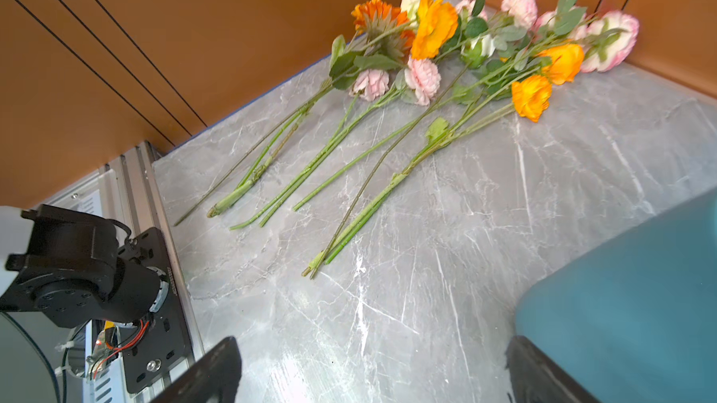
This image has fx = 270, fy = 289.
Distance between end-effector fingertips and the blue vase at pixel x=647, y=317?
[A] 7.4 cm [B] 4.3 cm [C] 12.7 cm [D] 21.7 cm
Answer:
[C] 12.7 cm
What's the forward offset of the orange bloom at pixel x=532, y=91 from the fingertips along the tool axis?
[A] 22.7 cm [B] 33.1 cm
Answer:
[B] 33.1 cm
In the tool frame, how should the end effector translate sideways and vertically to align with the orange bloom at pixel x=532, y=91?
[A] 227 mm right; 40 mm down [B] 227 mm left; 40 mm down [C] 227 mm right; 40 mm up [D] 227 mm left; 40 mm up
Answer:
[C] 227 mm right; 40 mm up
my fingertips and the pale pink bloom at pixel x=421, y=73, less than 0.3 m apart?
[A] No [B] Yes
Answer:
[A] No
